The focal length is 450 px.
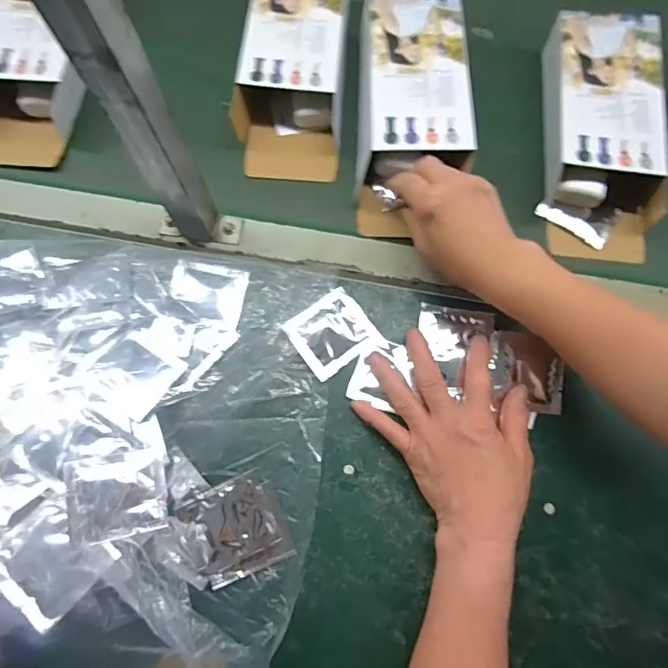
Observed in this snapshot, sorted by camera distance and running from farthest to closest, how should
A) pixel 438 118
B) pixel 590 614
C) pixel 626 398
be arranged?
pixel 438 118
pixel 590 614
pixel 626 398

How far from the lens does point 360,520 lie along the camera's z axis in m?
0.39

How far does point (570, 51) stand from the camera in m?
0.46

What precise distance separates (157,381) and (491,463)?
0.935ft

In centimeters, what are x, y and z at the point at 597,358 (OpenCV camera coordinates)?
(19.7, 1.8, 34.0)

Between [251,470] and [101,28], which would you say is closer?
[101,28]

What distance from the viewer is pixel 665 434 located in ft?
1.04

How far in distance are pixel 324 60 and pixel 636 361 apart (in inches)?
15.31

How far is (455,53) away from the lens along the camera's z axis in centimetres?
45.7

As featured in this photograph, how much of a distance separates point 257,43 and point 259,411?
36.8cm

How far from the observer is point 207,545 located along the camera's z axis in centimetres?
36.7

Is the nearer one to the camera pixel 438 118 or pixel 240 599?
pixel 240 599

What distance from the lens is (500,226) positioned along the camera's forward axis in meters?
0.38

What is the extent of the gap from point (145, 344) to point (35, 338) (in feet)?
0.29

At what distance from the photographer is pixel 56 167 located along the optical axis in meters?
0.48

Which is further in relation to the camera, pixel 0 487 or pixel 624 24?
pixel 624 24

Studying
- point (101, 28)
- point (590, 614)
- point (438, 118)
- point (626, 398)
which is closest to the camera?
point (101, 28)

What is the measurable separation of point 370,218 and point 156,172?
0.685 ft

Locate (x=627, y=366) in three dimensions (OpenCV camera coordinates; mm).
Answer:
(211, 24, 326)

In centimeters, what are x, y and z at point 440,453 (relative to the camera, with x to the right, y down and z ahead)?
(8.5, 9.7, 36.7)

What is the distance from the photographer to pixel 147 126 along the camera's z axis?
0.31m

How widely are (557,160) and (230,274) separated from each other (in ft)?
1.10

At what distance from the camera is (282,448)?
1.311 ft
